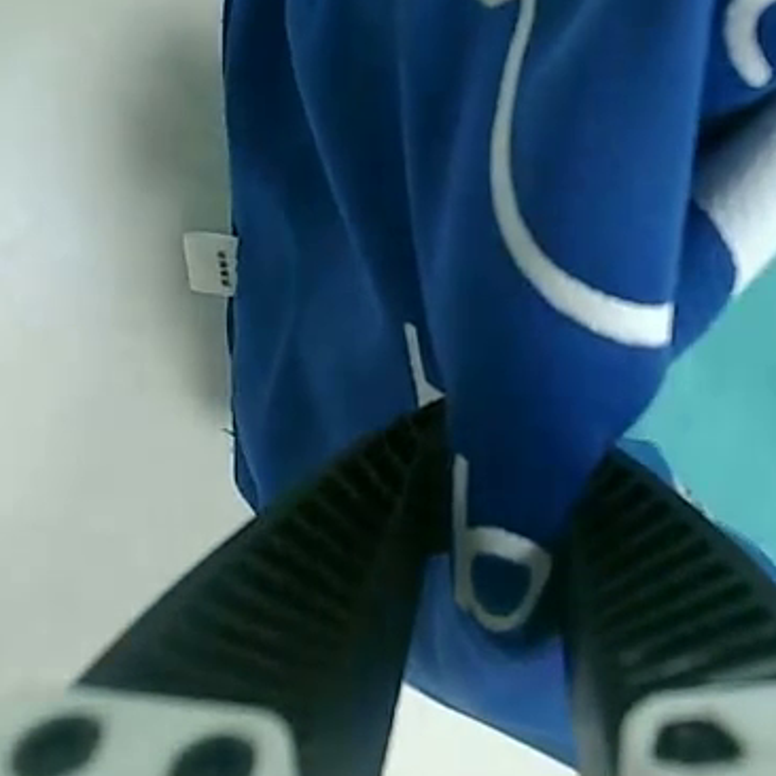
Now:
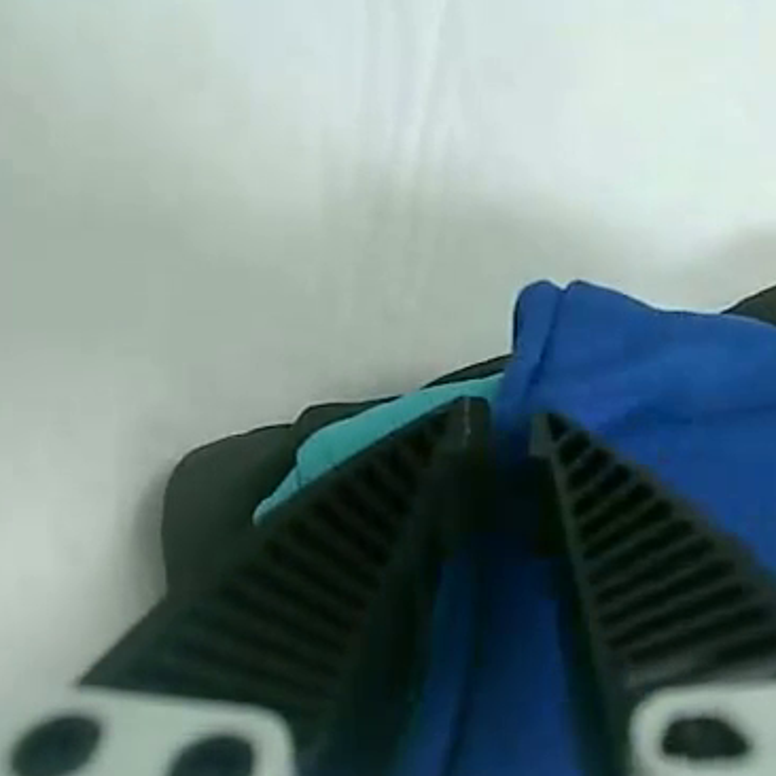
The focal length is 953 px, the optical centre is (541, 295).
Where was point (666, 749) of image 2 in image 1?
on the gripper
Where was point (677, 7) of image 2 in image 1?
out of view
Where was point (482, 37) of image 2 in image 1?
out of view
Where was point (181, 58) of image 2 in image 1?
out of view
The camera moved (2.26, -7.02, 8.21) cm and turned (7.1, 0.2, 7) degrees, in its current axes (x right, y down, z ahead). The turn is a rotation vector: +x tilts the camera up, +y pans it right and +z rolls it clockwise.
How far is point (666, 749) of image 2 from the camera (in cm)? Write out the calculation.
In image 1: it moves with the camera, so can't triangulate
Depth by eye ≈ 7.4 cm
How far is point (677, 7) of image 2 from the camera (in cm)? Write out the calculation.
In image 1: out of view, so can't triangulate
Depth by eye ≈ 20.6 cm
